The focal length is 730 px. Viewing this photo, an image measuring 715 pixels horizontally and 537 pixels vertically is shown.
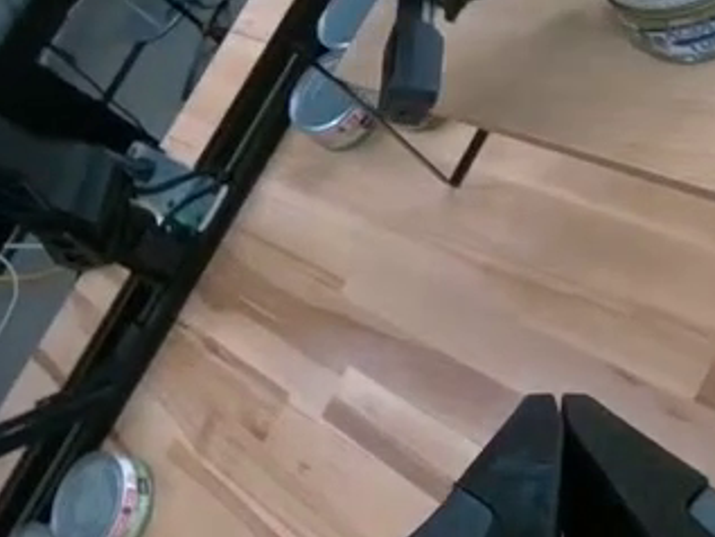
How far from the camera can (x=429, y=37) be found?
316mm

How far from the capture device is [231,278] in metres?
0.705

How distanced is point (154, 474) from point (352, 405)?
21.6 centimetres

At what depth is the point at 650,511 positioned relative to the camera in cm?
6.4

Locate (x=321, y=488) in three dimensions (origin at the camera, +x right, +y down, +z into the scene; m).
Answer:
(-0.025, 0.160, 0.540)

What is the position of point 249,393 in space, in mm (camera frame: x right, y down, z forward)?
(-86, 104, 627)

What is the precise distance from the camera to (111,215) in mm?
645

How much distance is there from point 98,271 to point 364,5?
40.1cm

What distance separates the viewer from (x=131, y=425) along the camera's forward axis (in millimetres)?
712

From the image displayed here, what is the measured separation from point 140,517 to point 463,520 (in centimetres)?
63.3

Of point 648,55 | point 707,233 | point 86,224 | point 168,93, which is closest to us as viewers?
point 648,55

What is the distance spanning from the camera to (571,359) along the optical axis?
1.480 ft

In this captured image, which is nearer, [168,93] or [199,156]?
[199,156]

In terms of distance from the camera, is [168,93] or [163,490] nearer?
[163,490]

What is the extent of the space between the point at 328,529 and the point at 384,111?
1.038 feet

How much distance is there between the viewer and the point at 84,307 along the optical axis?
0.829 meters

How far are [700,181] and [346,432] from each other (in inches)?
13.30

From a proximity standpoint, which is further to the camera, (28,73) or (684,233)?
(28,73)

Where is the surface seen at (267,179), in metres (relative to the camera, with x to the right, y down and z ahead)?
(-0.082, -0.085, 0.731)

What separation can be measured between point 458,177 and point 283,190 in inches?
7.92

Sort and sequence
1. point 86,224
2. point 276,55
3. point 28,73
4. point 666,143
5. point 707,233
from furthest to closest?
1. point 28,73
2. point 276,55
3. point 86,224
4. point 707,233
5. point 666,143

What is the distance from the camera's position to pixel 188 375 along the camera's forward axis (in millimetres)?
688

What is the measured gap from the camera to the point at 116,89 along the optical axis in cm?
280.0
